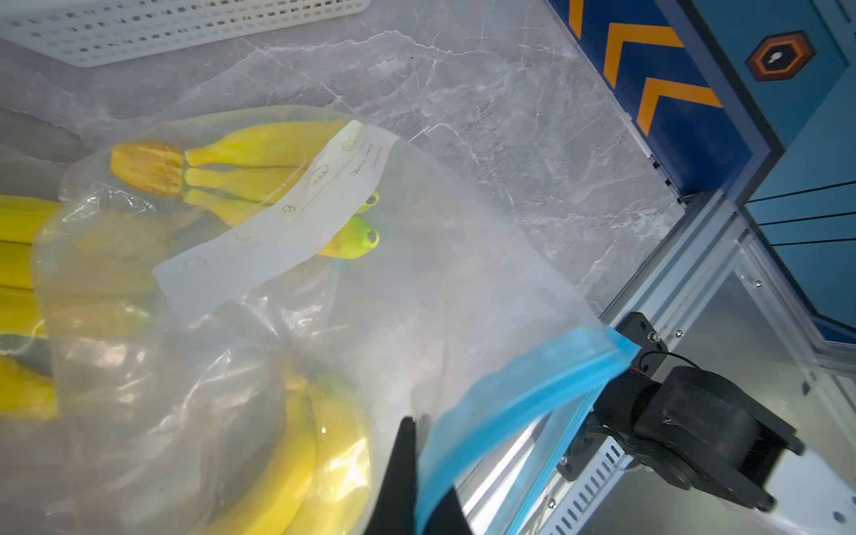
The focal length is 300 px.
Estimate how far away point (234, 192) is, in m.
0.27
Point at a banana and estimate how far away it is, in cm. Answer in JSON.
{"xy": [281, 143], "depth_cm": 28.0}
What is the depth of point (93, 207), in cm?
23.8
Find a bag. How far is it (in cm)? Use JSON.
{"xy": [188, 208], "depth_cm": 26.2}
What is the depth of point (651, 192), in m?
0.40
